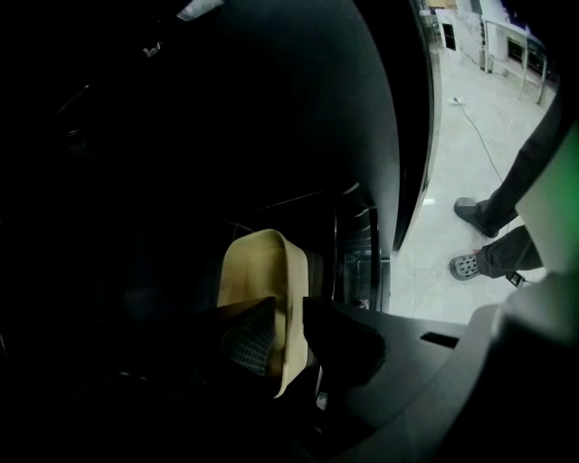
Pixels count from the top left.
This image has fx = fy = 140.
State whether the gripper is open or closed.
Partly open, around a container's wall

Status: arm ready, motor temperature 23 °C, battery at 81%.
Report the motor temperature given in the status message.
23 °C

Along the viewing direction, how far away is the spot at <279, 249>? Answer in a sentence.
The camera is separated from the spot at <279, 249> by 0.137 m.

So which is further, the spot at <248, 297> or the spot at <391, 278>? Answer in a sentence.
Checking the spot at <248, 297> against the spot at <391, 278>, the farther from the camera turns out to be the spot at <391, 278>.

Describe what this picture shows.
A gripper's dark fingers straddle the wall of a pale yellow container inside a dark space, while a person in dark trousers and grey clogs stands on a light, shiny floor to the right.

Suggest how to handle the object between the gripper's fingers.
Grip its wall gently and keep it level

